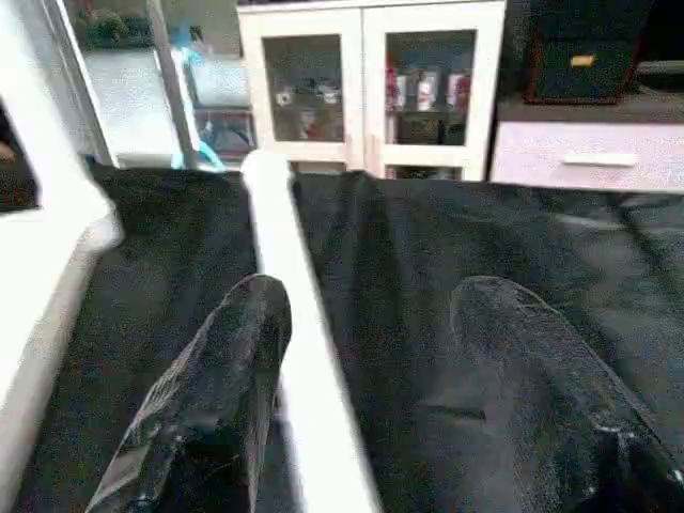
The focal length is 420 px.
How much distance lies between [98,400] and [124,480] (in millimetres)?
269

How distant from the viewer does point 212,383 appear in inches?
2.76

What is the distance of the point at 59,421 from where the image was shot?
0.877 feet

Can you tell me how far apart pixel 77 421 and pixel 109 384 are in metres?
0.031

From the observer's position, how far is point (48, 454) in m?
0.248

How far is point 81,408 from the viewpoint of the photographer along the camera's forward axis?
27.5cm

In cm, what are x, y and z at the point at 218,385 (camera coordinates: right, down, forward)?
(-2.0, 2.1, 6.9)

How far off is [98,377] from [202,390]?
0.280m

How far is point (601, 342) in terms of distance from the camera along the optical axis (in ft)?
1.087

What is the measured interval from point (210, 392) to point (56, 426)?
26.7cm

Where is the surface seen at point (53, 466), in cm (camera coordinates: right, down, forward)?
(-16.7, 12.1, 24.2)

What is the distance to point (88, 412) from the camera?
273 millimetres

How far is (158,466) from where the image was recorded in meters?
0.058

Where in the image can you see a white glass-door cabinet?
(369, 86)

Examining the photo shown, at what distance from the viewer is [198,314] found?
0.357 m
